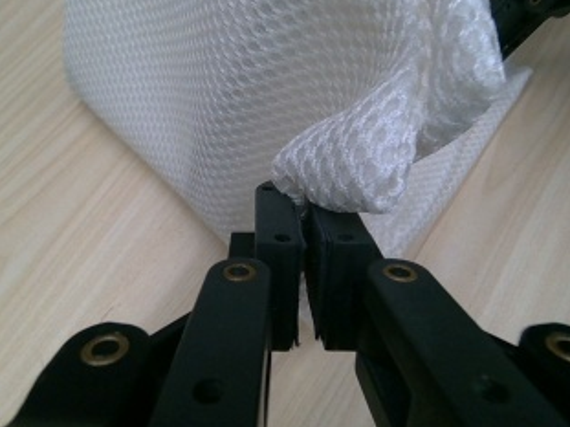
Measured from the camera, the farther of the spot at pixel (154,295) and the spot at pixel (50,92) is the spot at pixel (50,92).
Between the spot at pixel (286,251) and the spot at pixel (24,264), the one closer to the camera is the spot at pixel (286,251).
The depth of the spot at pixel (490,134) is 21 centimetres.
Between the spot at pixel (222,281) and the spot at pixel (255,394), the one closer to the camera is the spot at pixel (255,394).
From the spot at pixel (255,394) to the spot at pixel (286,251) it is 4 centimetres.
